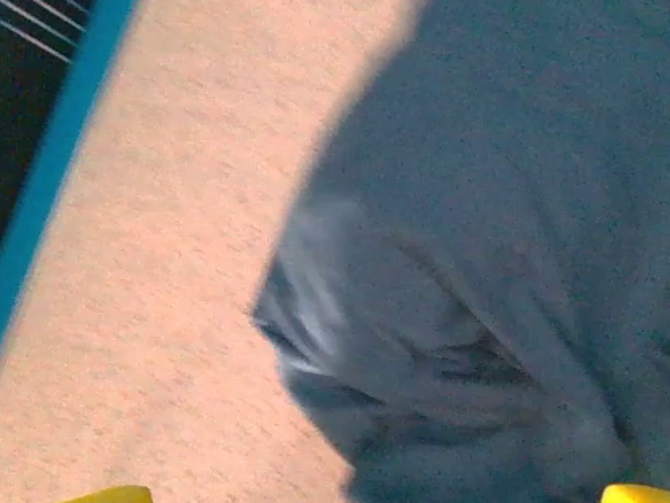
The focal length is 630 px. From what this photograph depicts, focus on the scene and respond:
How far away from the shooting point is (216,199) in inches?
19.55

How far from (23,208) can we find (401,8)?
0.45 meters

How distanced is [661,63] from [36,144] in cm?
59.4

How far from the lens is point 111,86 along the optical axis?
2.017ft

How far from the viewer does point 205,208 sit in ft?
1.64

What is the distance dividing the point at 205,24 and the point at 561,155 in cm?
35.7

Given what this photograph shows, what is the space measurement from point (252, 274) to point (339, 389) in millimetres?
125

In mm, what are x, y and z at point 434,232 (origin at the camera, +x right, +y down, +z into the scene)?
(54, -10, 341)

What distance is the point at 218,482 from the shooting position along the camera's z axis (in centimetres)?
42.2

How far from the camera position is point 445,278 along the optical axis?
0.33 m

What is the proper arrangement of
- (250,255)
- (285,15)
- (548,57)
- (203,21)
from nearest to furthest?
1. (548,57)
2. (250,255)
3. (285,15)
4. (203,21)

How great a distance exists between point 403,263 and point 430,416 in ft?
0.28

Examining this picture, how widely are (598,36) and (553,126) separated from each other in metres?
0.07

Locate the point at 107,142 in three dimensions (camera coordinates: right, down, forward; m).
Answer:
(-0.209, -0.099, 0.594)

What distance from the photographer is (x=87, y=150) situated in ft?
1.99

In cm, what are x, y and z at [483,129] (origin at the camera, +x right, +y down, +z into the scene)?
(8.7, -7.0, 36.5)

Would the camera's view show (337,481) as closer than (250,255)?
Yes

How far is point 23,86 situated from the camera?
0.65 metres

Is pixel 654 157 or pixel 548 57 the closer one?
pixel 654 157

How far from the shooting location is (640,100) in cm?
33.8

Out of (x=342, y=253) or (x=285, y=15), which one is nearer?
(x=342, y=253)

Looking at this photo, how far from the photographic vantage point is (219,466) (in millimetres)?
425

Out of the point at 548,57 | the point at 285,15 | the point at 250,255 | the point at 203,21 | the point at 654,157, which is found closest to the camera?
the point at 654,157
